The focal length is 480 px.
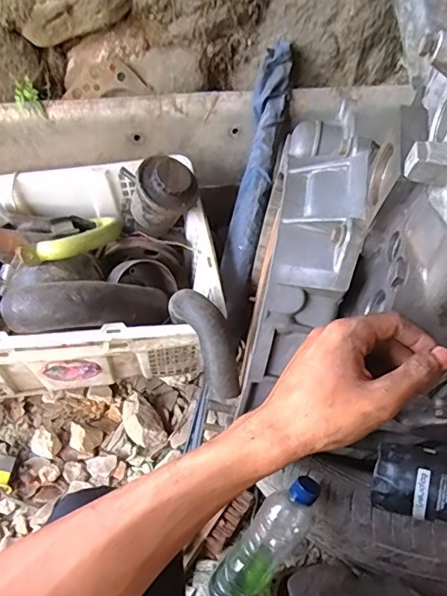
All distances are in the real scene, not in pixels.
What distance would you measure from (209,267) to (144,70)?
0.369 metres

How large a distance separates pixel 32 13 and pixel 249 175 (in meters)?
0.409

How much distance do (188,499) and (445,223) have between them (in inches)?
10.07

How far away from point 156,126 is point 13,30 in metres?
0.254

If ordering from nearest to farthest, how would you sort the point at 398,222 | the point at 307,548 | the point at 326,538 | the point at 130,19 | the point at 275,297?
the point at 398,222, the point at 275,297, the point at 326,538, the point at 307,548, the point at 130,19

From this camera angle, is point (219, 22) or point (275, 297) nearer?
point (275, 297)

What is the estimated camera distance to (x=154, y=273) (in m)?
0.793

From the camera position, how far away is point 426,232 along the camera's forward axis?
366 mm

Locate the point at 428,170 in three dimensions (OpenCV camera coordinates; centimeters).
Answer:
(13.5, -8.3, 33.4)

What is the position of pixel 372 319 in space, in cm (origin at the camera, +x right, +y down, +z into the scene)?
(9.9, 1.5, 32.5)

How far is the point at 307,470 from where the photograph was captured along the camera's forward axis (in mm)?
602

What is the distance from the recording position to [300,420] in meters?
0.299

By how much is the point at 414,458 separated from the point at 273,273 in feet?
0.769

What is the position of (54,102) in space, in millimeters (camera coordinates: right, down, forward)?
(-280, -320, 825)

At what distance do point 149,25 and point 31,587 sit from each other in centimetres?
82.0

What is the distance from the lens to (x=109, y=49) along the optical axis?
828 mm

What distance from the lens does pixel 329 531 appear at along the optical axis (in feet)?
1.958

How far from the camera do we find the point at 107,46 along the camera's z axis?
32.62 inches

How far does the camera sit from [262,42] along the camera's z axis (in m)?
0.871

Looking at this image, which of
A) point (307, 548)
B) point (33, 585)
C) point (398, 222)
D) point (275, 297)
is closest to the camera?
point (33, 585)

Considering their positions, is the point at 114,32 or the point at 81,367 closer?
the point at 81,367

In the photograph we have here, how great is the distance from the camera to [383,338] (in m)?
0.328

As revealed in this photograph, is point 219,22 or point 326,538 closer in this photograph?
point 326,538
